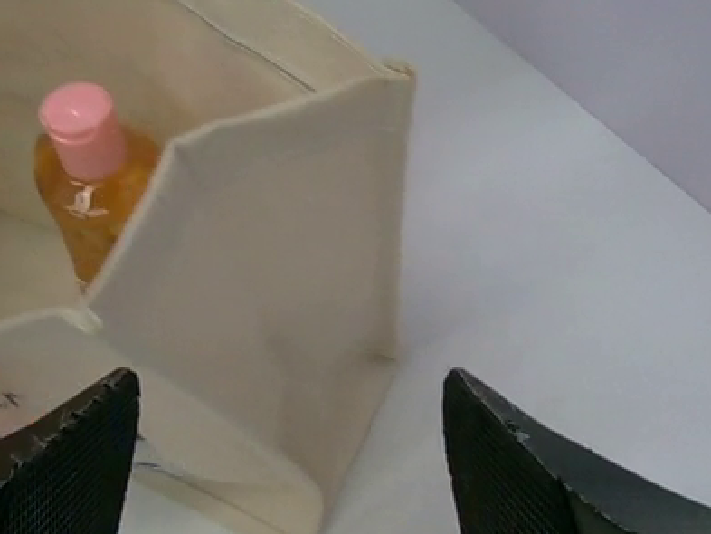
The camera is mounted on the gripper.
Looking at the spot at 538,109 and the spot at 471,364, what sits nearer the lens is the spot at 471,364.
The depth of the spot at 503,357 is 45.9cm.
In camera coordinates, the spot at 612,69 has a depth of 53.5cm.
Measured from the camera, the closer of the spot at 261,9 and the spot at 2,525 is the spot at 2,525.
Straight-line distance, the spot at 471,364 to the spot at 2,525: 39.6cm.
The range from the camera to the spot at 415,514 is 40.3cm.
